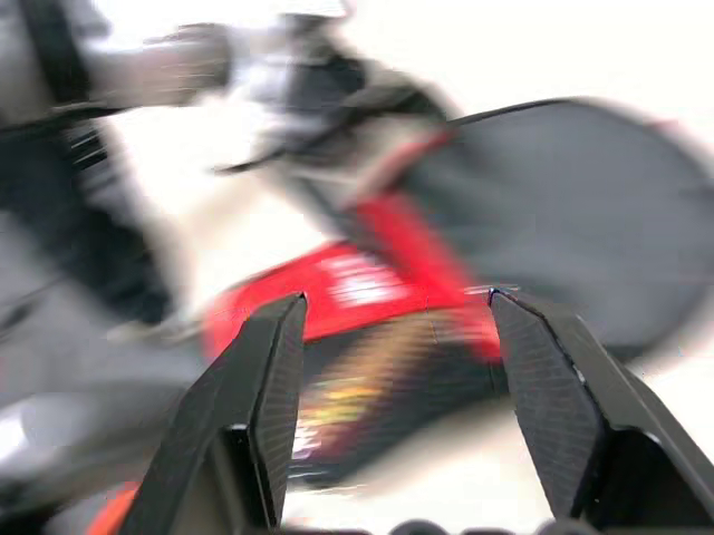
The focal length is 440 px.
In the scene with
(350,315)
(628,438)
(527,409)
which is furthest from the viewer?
(350,315)

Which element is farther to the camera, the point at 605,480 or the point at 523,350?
the point at 523,350

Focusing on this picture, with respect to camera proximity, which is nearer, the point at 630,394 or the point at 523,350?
the point at 630,394

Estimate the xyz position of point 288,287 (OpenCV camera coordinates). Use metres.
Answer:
(-0.034, 0.011, 0.238)

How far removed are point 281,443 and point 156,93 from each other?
24.5 centimetres

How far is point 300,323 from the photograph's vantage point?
0.096 metres

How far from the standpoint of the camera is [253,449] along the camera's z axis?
0.062m

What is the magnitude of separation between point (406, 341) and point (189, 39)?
7.93 inches

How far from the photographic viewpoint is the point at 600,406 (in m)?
0.062

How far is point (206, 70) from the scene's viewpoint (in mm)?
251

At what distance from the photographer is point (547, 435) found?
2.95 inches

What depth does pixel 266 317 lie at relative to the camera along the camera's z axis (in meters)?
0.083

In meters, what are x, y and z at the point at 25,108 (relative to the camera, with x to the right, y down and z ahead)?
(-0.177, -0.086, 0.236)

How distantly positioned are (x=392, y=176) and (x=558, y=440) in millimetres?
206

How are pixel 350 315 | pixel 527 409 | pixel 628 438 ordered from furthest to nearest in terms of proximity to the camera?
pixel 350 315 > pixel 527 409 > pixel 628 438

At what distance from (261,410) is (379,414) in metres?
0.138

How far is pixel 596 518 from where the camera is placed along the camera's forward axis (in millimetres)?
66

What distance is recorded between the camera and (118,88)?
24.5 centimetres

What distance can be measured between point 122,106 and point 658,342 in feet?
1.005

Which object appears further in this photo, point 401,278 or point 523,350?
point 401,278

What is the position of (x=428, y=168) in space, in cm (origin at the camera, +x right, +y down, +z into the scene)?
(4.6, -5.8, 26.1)

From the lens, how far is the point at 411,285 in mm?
222
